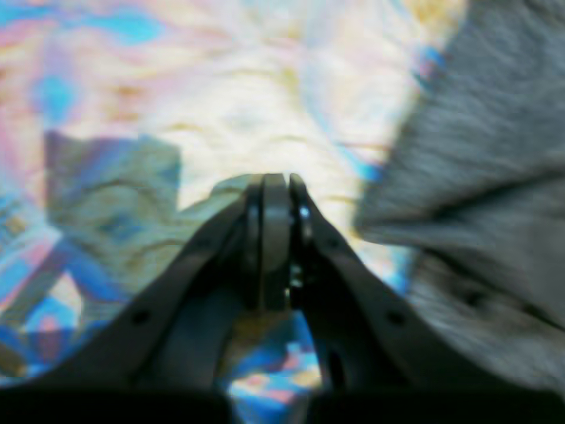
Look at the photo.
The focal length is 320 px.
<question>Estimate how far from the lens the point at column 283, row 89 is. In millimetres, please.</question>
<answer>Approx. 115 mm</answer>
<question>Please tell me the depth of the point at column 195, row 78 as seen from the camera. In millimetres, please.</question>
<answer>Approx. 111 mm</answer>
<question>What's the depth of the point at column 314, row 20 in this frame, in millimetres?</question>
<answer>Approx. 113 mm</answer>
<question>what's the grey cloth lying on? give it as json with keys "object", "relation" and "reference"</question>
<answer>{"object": "grey cloth", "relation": "on", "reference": "colourful patterned surface"}</answer>
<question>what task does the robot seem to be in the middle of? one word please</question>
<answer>grasping</answer>
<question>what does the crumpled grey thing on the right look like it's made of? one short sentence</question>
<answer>it looks like it's made of soft woven or knit fabric.</answer>
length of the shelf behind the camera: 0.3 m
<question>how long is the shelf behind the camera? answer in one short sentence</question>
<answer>the shelf behind the camera is 0.3 m long.</answer>
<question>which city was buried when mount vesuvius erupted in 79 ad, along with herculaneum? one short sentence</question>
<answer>pompeii was buried along with herculaneum.</answer>
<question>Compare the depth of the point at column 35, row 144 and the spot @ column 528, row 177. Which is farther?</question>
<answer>The spot @ column 528, row 177</answer>
